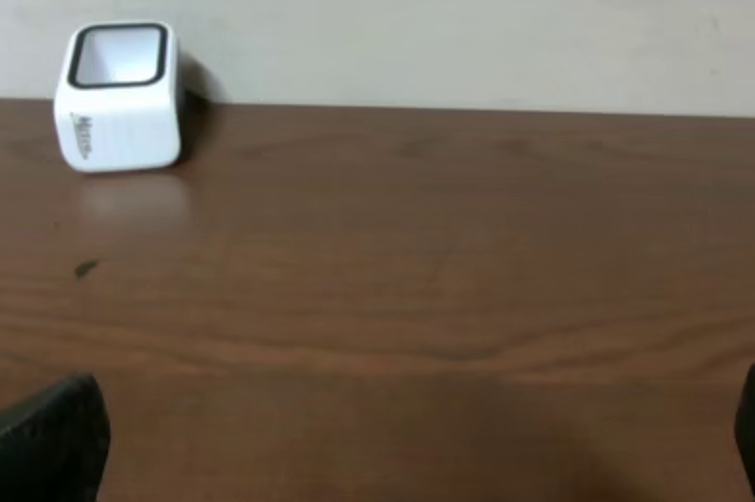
Operator: is the white barcode scanner thinner than 3.9 centimeters across
(yes/no)
Robot: No.
Operator: Find the depth of the white barcode scanner. Report lengths in centimeters. A rough figure will do. Just the number.
Robot: 48
